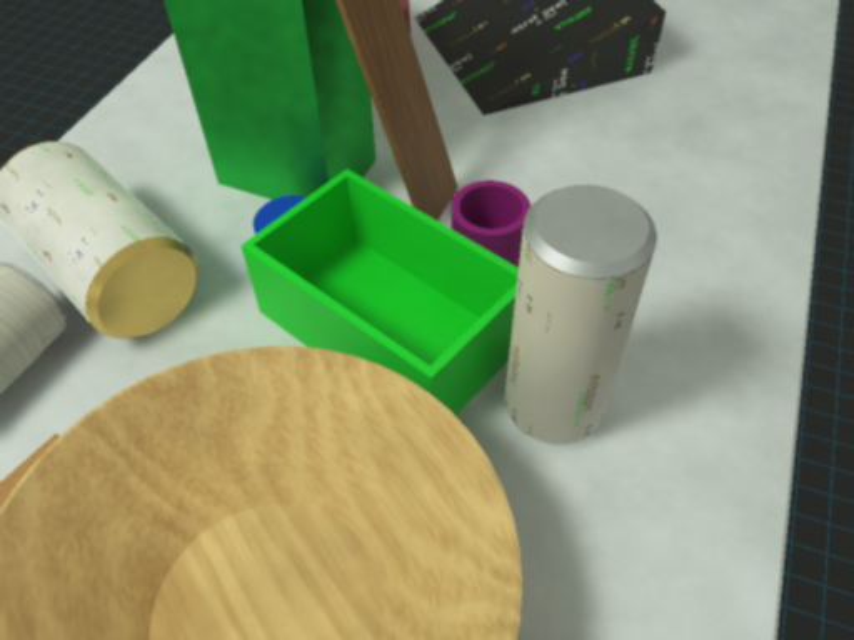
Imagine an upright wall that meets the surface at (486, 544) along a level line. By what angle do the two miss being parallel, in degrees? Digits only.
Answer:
46
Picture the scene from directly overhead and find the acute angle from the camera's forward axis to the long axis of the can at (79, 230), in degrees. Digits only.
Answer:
42
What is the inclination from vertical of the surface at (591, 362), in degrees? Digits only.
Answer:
0
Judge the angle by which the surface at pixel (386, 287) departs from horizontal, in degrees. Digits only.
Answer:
0
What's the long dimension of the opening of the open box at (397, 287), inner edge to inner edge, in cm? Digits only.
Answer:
12.4
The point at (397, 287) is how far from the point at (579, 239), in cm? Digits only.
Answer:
17.6
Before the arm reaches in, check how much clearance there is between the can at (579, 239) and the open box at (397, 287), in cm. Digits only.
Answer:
0.9
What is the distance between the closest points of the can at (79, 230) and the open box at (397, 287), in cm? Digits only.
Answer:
3.3
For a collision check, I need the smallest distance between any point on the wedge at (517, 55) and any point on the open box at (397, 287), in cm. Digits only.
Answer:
15.3
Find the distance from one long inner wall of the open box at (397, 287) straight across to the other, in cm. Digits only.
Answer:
7.2
